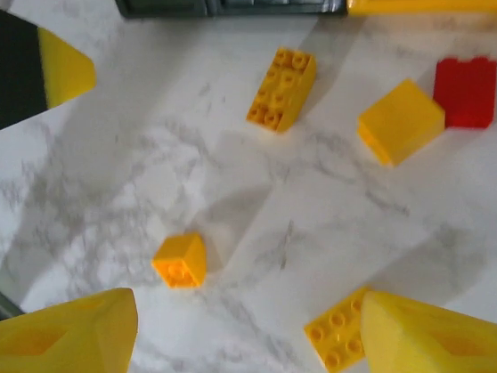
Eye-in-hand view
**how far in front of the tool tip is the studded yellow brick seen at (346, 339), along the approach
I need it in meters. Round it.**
0.08m in the pointing direction.

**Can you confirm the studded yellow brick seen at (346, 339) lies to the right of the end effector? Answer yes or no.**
yes

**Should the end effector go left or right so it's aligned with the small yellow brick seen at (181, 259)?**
Left, no doubt.

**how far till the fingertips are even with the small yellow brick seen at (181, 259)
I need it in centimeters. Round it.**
14cm in the pointing direction.

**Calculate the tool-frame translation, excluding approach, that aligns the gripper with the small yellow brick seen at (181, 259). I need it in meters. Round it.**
It's 0.05m left and 0.09m down.

